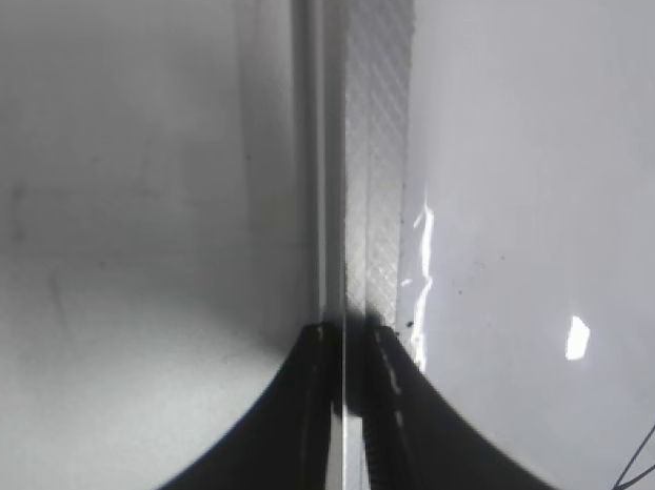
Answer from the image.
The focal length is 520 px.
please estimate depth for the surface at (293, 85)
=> Roughly 95 millimeters
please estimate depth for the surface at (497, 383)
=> Roughly 147 millimeters
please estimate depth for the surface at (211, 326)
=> Roughly 107 millimeters
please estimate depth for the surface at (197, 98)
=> Roughly 90 millimeters
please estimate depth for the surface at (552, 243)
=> Roughly 136 millimeters
